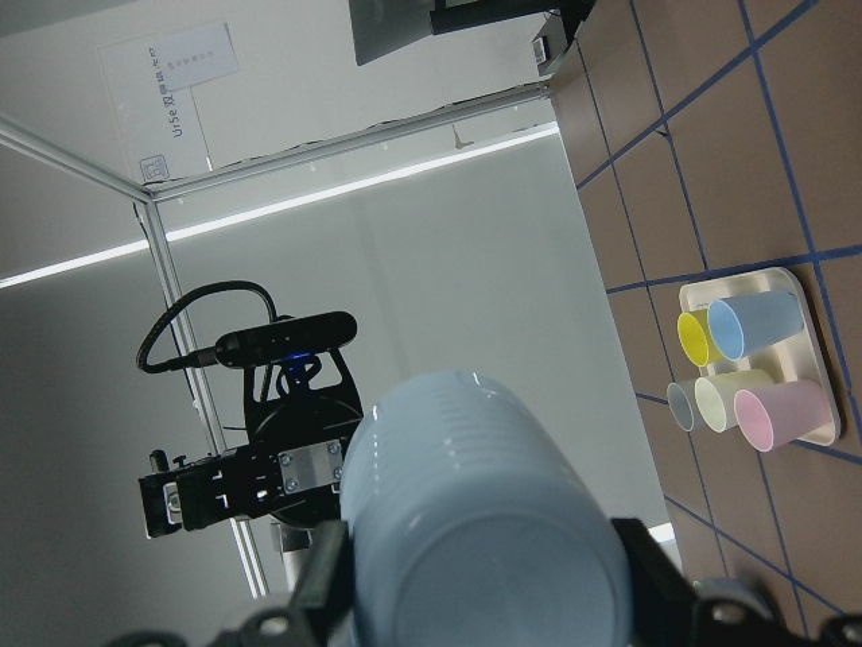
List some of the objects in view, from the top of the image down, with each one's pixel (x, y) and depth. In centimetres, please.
1. yellow cup: [694, 334]; 84.1 cm
2. white plastic tray: [800, 356]; 75.4 cm
3. pink cup: [769, 418]; 70.7 cm

